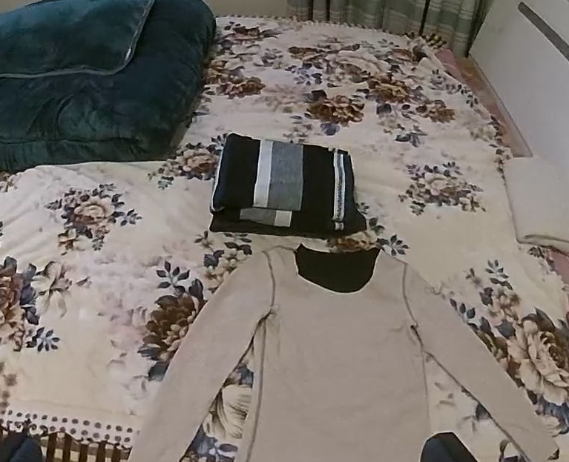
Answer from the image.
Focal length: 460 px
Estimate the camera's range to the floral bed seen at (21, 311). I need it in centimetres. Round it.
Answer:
roughly 77 cm
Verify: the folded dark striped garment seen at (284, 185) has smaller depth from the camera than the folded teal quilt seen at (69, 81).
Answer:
yep
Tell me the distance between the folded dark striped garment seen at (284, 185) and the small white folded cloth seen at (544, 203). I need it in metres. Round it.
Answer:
roughly 0.65 m
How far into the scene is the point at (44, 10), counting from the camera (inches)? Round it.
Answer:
roughly 46 in
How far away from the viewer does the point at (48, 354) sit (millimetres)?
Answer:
roughly 716 mm
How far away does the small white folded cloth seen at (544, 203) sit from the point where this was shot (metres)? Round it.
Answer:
roughly 1.00 m
